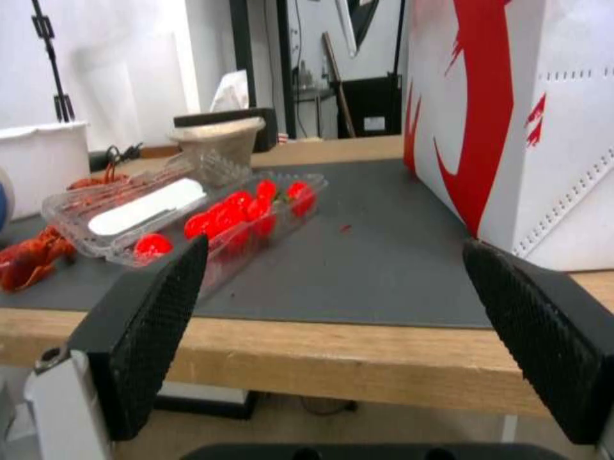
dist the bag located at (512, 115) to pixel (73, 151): 59.4 cm
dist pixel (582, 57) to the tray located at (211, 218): 28.9 cm
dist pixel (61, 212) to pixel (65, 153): 24.8 cm
